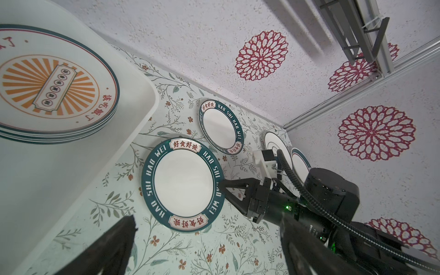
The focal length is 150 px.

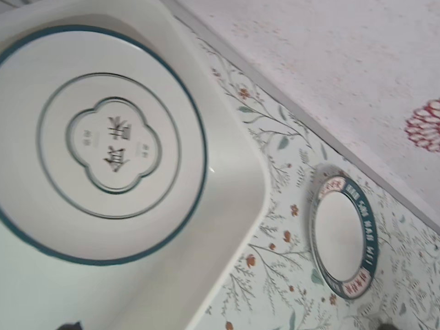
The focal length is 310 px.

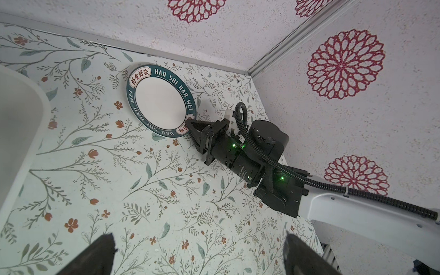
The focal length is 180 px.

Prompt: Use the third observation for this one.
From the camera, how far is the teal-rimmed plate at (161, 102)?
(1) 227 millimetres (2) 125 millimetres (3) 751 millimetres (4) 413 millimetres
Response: 4

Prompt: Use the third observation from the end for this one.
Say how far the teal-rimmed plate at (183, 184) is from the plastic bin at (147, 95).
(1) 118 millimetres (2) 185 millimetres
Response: 2

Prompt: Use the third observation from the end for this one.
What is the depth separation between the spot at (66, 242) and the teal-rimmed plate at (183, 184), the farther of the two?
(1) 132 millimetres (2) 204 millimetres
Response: 1

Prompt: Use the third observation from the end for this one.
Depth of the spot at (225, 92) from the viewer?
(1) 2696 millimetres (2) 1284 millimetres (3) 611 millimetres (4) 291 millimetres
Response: 3

